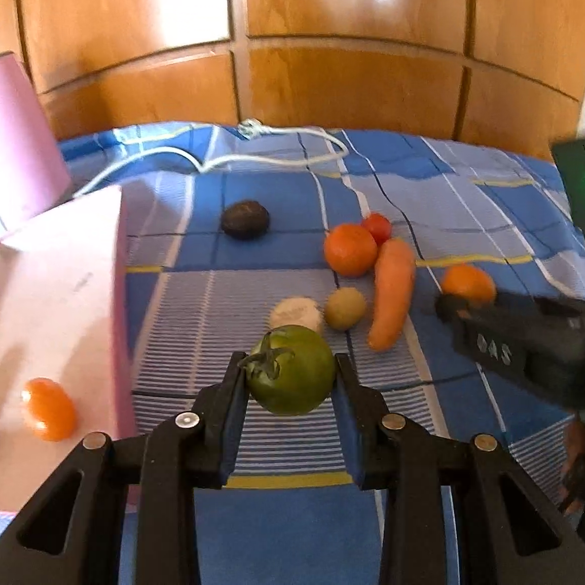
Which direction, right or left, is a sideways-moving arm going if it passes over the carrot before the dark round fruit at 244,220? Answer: Left
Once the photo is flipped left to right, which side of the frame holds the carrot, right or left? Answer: Left
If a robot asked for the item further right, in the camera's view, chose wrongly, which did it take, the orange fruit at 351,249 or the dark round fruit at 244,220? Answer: The dark round fruit
